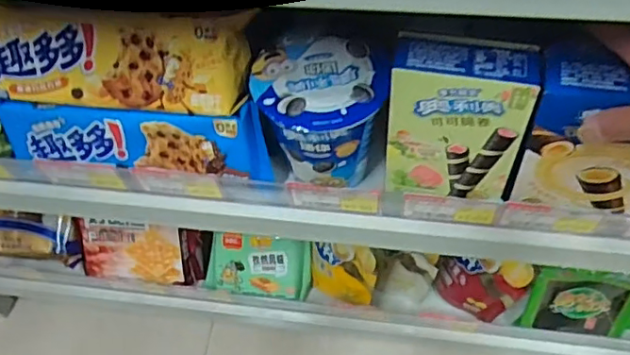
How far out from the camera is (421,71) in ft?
1.147

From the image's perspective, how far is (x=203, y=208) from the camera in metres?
0.483

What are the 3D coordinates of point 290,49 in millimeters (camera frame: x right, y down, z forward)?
(-18, -93, 425)

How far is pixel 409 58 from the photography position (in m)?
0.353

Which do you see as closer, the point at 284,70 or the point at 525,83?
the point at 525,83

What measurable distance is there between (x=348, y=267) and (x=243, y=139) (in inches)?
9.84

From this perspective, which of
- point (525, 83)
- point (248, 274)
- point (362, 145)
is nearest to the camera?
point (525, 83)

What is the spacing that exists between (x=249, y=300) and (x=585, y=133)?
0.471 m

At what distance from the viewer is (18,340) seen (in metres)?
0.832

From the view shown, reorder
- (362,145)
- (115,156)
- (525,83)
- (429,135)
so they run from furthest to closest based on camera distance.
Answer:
(115,156) → (362,145) → (429,135) → (525,83)

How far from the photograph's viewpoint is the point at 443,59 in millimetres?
351

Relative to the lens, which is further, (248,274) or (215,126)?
(248,274)

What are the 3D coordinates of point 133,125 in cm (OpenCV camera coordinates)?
(-14.0, -4.0, 45.1)

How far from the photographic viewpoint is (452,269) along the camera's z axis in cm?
66.7

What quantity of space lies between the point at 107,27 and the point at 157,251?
13.47 inches

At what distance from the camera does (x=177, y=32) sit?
0.423 m

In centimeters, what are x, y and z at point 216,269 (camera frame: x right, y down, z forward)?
(-11.9, 11.1, 70.9)

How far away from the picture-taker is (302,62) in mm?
418

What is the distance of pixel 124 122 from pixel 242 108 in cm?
9.3

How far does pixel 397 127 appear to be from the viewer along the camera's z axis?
1.295 ft

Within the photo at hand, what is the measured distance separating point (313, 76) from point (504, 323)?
424mm

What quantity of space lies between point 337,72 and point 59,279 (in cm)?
51.7

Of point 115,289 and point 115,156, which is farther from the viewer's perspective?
point 115,289
